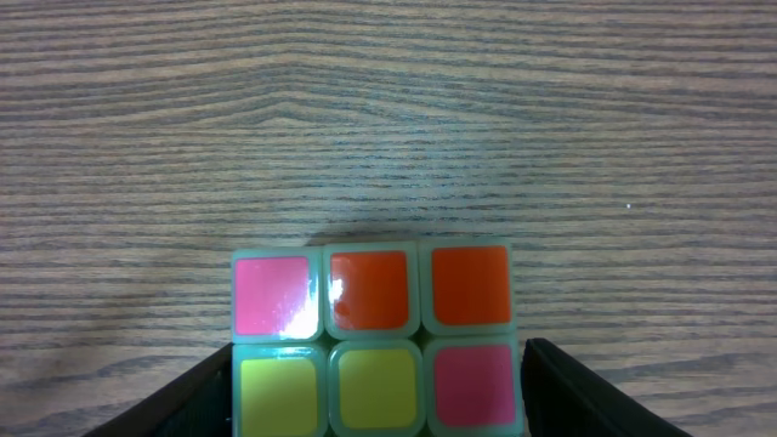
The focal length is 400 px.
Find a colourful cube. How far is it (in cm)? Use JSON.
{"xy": [376, 372], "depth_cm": 7.3}
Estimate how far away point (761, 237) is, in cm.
13.1
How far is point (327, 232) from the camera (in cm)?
13.4
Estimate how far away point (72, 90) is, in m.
0.140
